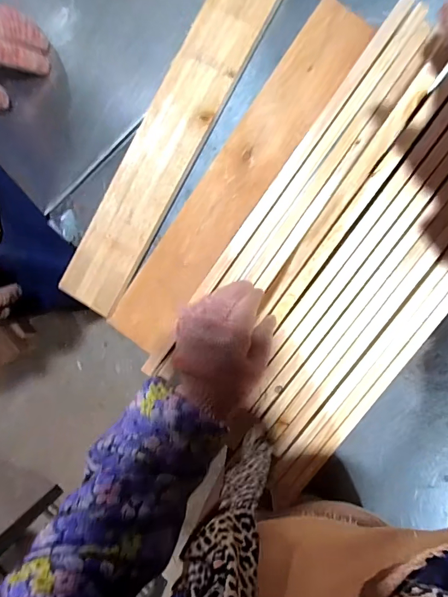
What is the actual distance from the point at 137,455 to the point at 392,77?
45.8cm

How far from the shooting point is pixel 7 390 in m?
1.317

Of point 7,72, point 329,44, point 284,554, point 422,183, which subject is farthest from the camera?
point 7,72

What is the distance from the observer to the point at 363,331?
43.6 cm

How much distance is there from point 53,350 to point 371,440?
3.548 ft

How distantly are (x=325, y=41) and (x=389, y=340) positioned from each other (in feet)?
1.198

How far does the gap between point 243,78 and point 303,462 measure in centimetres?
47.8

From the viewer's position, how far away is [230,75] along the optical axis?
0.489 m

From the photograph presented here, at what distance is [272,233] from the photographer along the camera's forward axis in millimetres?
443

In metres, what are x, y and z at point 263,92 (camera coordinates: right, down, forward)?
(0.050, -0.251, 0.494)

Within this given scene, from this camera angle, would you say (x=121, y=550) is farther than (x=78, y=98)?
No

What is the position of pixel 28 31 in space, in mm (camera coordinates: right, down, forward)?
(-239, -327, 526)

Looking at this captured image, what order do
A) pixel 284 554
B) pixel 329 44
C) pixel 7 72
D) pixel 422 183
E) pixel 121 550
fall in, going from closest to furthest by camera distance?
pixel 284 554 → pixel 121 550 → pixel 422 183 → pixel 329 44 → pixel 7 72

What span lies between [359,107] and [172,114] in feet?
0.731

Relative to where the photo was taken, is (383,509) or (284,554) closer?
(284,554)

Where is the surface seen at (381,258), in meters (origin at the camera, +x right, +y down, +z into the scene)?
(0.180, -0.044, 0.431)

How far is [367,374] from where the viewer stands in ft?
1.434

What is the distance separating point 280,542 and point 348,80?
449mm

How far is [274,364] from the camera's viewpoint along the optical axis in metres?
0.447

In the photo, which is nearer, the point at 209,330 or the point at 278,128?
the point at 209,330

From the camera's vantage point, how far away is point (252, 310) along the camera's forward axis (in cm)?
38.7

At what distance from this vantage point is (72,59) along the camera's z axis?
55.0 centimetres

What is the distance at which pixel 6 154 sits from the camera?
22.00 inches
